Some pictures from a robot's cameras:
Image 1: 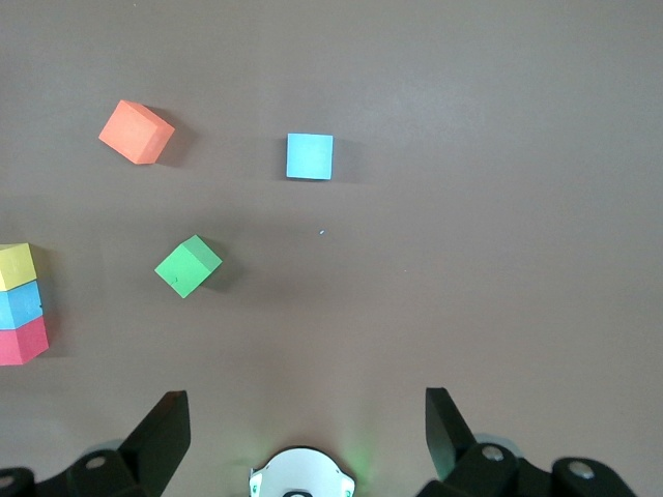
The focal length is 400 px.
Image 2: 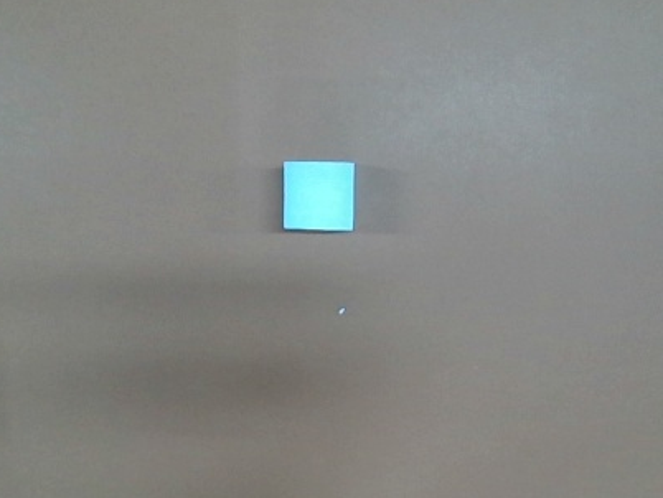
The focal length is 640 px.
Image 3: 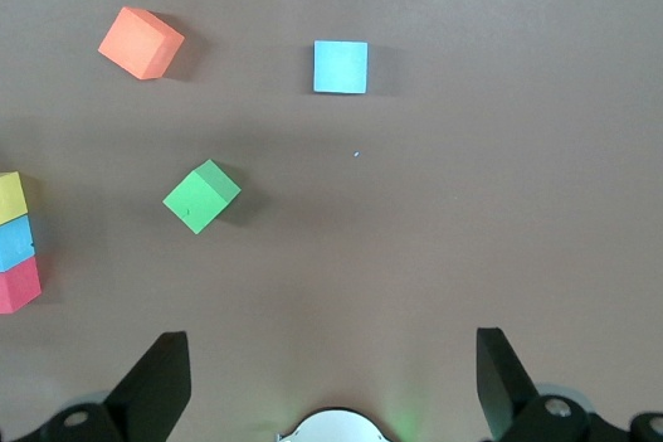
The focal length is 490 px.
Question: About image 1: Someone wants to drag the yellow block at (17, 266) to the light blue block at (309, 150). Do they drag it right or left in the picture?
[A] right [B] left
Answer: A

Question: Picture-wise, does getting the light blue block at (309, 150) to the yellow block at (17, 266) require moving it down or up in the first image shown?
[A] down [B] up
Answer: A

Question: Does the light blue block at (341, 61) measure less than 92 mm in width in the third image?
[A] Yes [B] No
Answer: A

